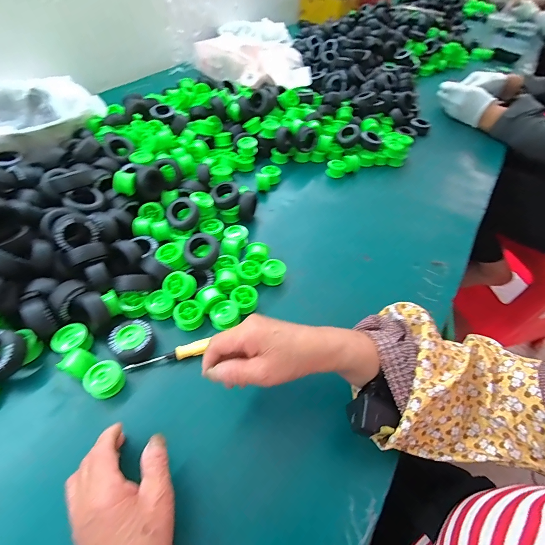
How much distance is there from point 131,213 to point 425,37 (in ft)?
3.951

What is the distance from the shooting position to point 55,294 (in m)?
0.354

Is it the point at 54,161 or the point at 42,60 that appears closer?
the point at 54,161

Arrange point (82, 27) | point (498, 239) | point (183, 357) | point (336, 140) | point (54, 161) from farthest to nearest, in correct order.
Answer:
point (498, 239), point (82, 27), point (336, 140), point (54, 161), point (183, 357)

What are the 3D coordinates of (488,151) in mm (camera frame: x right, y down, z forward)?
(533, -298, 755)

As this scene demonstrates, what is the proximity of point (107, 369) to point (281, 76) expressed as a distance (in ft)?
2.574

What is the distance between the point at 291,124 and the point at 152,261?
1.369 ft

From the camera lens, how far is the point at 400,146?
65.5 cm

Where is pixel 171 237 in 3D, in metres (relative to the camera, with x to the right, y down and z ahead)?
(-0.153, -0.054, 0.465)

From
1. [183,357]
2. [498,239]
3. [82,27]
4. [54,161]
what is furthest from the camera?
[498,239]

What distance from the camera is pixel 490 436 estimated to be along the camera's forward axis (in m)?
0.276

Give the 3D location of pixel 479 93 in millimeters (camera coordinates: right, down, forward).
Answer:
(537, -464, 794)

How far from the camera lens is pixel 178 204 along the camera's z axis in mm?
462

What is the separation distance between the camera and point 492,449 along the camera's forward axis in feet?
0.882

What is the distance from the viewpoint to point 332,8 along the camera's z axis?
1283 mm

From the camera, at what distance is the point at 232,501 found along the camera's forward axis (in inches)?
11.81

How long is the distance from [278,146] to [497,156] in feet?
1.811

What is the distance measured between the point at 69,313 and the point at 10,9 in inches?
34.02

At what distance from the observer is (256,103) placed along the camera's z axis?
0.641m

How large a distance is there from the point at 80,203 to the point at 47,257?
92 mm

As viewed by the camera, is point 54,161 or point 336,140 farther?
point 336,140

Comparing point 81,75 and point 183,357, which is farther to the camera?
point 81,75

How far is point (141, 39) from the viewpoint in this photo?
2.696 feet
